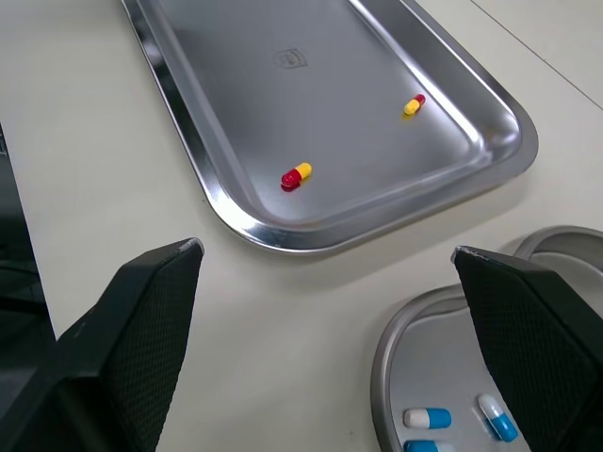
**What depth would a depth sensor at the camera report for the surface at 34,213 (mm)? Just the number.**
184

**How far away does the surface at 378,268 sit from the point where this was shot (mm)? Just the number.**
189

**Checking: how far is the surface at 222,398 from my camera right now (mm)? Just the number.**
150

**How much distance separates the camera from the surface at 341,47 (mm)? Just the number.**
279

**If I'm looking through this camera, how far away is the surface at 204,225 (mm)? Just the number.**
191

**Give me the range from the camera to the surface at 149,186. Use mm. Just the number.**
199

